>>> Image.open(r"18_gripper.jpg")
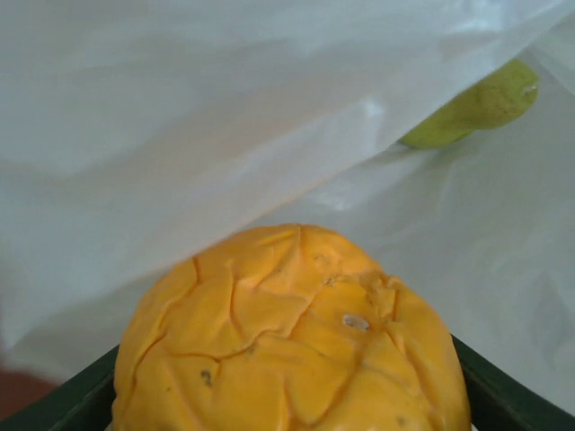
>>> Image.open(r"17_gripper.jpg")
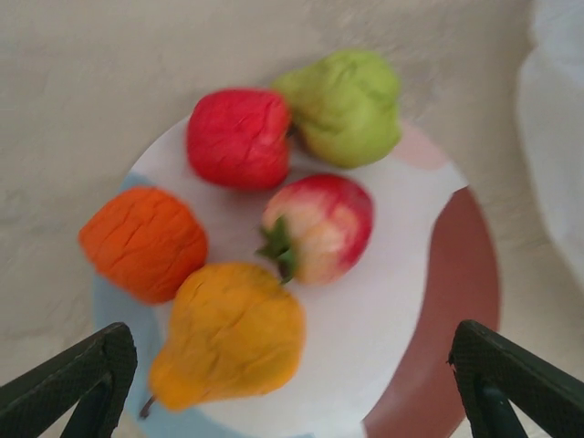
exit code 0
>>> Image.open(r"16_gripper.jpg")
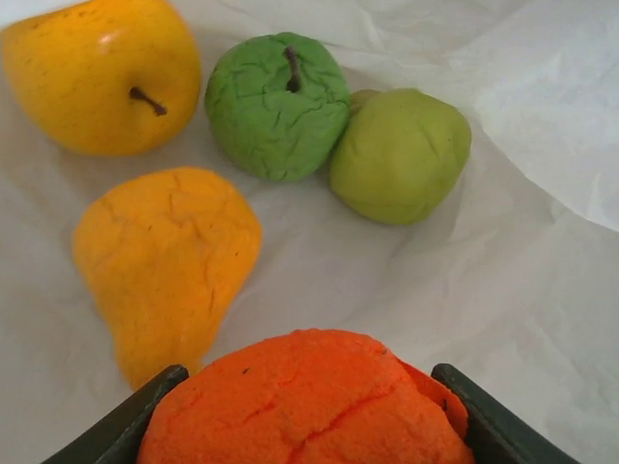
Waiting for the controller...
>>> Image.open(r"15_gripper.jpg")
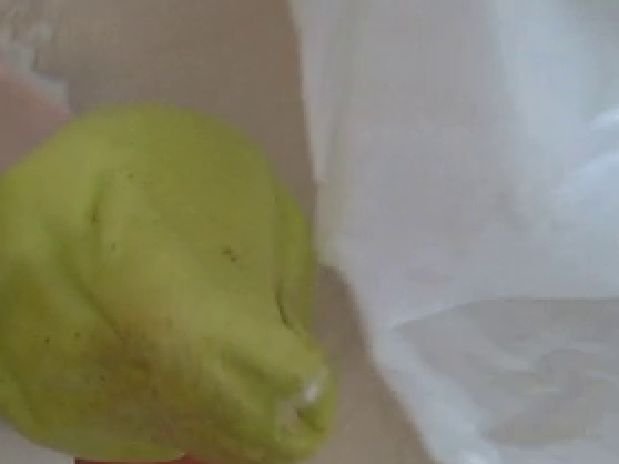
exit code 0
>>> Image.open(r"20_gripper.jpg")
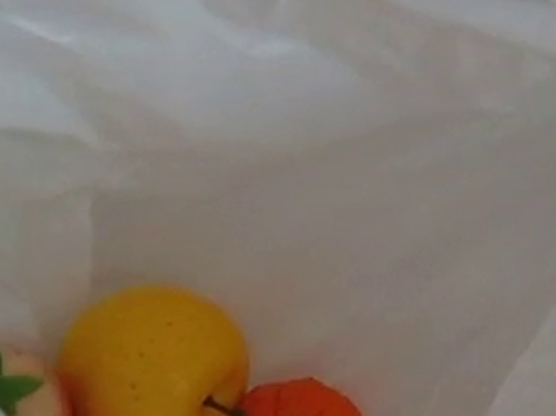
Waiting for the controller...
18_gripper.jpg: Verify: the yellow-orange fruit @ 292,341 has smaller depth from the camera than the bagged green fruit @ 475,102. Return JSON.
{"value": true}
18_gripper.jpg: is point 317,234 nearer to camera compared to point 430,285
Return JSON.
{"value": true}
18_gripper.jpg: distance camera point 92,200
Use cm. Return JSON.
{"value_cm": 17.3}
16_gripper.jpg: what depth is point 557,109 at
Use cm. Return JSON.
{"value_cm": 33.9}
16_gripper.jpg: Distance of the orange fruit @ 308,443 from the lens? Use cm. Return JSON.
{"value_cm": 6.7}
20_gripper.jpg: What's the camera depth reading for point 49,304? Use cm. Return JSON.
{"value_cm": 23.5}
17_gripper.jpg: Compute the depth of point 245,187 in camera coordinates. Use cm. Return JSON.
{"value_cm": 20.3}
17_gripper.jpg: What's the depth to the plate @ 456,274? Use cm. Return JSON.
{"value_cm": 22.9}
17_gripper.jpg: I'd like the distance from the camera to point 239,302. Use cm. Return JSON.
{"value_cm": 16.1}
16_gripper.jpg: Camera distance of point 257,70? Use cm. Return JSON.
{"value_cm": 19.5}
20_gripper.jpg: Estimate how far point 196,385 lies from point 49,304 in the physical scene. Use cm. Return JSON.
{"value_cm": 5.4}
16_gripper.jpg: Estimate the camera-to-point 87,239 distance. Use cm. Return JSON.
{"value_cm": 15.5}
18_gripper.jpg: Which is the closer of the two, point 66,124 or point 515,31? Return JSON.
{"value": "point 66,124"}
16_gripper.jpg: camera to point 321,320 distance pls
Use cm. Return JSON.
{"value_cm": 21.3}
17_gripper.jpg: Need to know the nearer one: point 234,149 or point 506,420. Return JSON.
{"value": "point 506,420"}
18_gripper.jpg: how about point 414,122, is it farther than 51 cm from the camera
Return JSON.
{"value": false}
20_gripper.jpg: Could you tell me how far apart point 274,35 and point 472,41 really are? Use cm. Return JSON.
{"value_cm": 4.6}
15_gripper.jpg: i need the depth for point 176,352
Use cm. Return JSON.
{"value_cm": 12.5}
